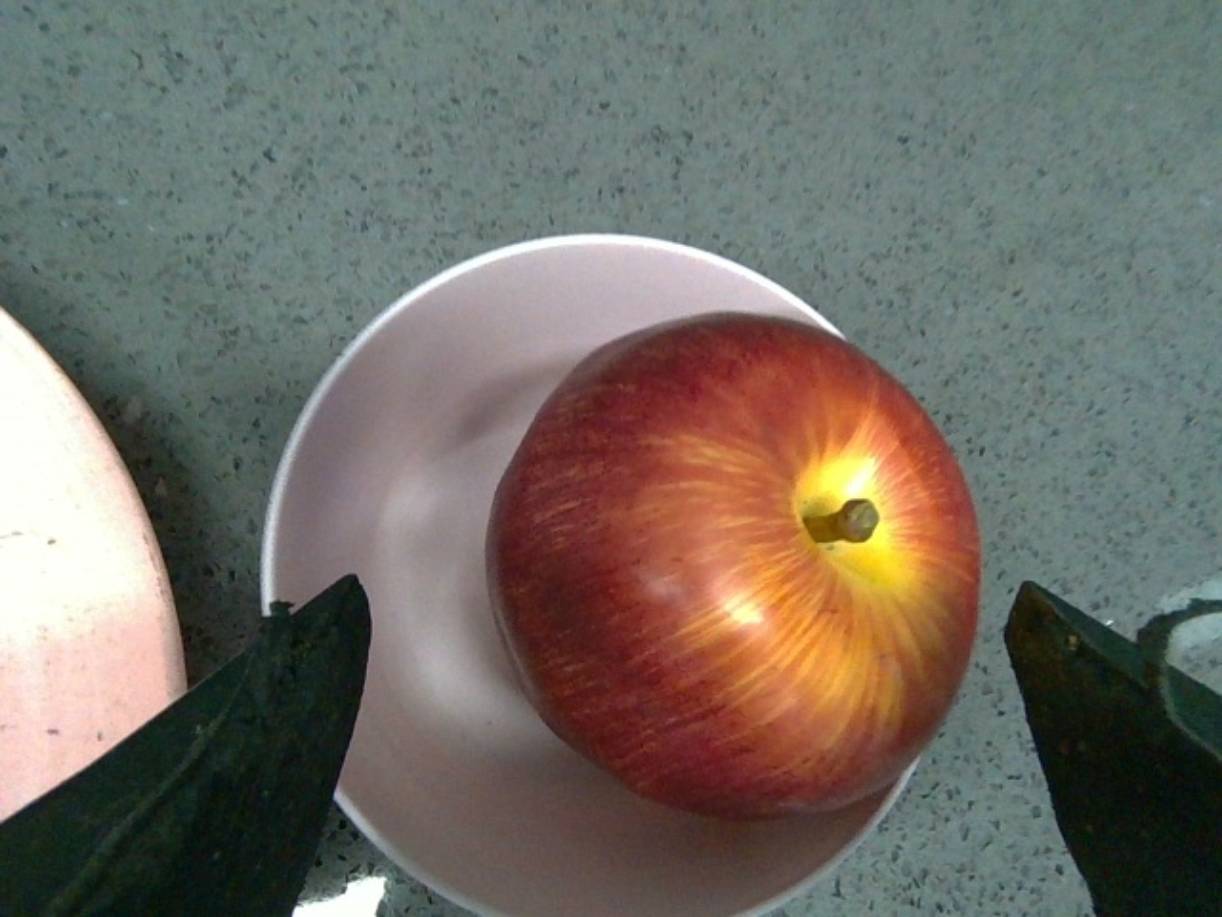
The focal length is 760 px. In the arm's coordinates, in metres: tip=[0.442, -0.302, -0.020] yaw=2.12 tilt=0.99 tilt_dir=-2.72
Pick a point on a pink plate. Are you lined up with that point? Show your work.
Pink plate: pixel (67, 612)
Spot straight below the gripper: (686, 608)
Gap right in the image ≈ -0.095 m
Gap up in the image ≈ 0.005 m
Image right, in the arm's axes = (cos(yaw), sin(yaw)) = (cos(2.12), sin(2.12)) = (-0.522, 0.853)
Image up, in the arm's axes = (-sin(yaw), cos(yaw)) = (-0.853, -0.522)
Move = gap right × image right + gap up × image up = -0.095 × (-0.522, 0.853) + 0.005 × (-0.853, -0.522) = (0.045, -0.084) m
Goal = tip + move = (0.442, -0.302) + (0.045, -0.084) = (0.487, -0.386) m
Length of the move = √(0.045² + (-0.084)²) = 0.095 m
Lined up (within 0.02 m)? 0.095 ≥ 0.02, so no
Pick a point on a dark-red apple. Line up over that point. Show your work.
Dark-red apple: pixel (736, 562)
Spot straight below the gripper: (686, 608)
Gap right in the image ≈ 0.003 m
Gap up in the image ≈ 0.004 m
Image right, in the arm's axes = (cos(yaw), sin(yaw)) = (cos(2.12), sin(2.12)) = (-0.522, 0.853)
Image up, in the arm's axes = (-sin(yaw), cos(yaw)) = (-0.853, -0.522)
Move = gap right × image right + gap up × image up = 0.003 × (-0.522, 0.853) + 0.004 × (-0.853, -0.522) = (-0.005, 0.000) m
Goal = tip + move = (0.442, -0.302) + (-0.005, 0.000) = (0.437, -0.302) m
Length of the move = √((-0.005)² + 0.000²) = 0.005 m
Lined up before moving (within 0.02 m)? 0.005 < 0.02, so yes
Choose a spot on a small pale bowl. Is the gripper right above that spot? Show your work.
Small pale bowl: pixel (392, 480)
Spot straight below the gripper: (686, 608)
Gap right in the image ≈ -0.045 m
Gap up in the image ≈ 0.034 m
Image right, in the arm's axes = (cos(yaw), sin(yaw)) = (cos(2.12), sin(2.12)) = (-0.522, 0.853)
Image up, in the arm's axes = (-sin(yaw), cos(yaw)) = (-0.853, -0.522)
Move = gap right × image right + gap up × image up = -0.045 × (-0.522, 0.853) + 0.034 × (-0.853, -0.522) = (-0.006, -0.056) m
Goal = tip + move = (0.442, -0.302) + (-0.006, -0.056) = (0.436, -0.358) m
Length of the move = √((-0.006)² + (-0.056)²) = 0.056 m
Lined up (within 0.02 m)? 0.056 ≥ 0.02, so no
